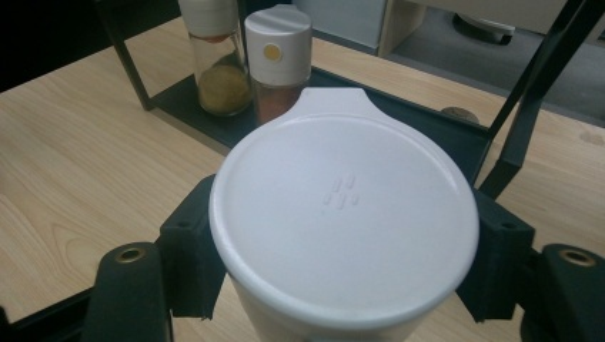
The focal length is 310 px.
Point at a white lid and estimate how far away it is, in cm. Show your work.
Location: (346, 221)
Opposite edges: (241, 142), (447, 296)
Span in pixels = sqrt((447 - 241)^2 + (296 - 142)^2) = 257 px
Physical span ≈ 5.8 cm
Depth = focal length * physical span / span in pixels = 310 * 5.8 / 257 = 7.0 cm
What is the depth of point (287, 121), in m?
0.09
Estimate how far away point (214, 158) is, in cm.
36.7
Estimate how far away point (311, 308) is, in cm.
5.5
